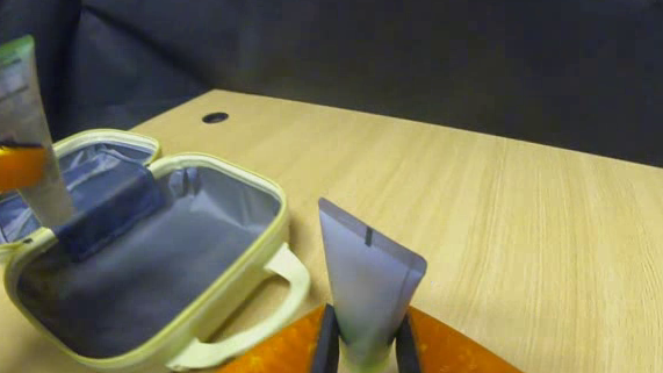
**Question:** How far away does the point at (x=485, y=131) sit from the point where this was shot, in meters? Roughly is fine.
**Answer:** roughly 0.60 meters

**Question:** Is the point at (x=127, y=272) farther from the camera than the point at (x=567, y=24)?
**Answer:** no

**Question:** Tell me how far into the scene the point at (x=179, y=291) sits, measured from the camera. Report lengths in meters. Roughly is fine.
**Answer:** roughly 0.34 meters

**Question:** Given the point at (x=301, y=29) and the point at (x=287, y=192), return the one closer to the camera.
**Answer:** the point at (x=287, y=192)

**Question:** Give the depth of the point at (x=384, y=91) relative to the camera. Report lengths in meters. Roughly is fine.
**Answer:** roughly 0.64 meters

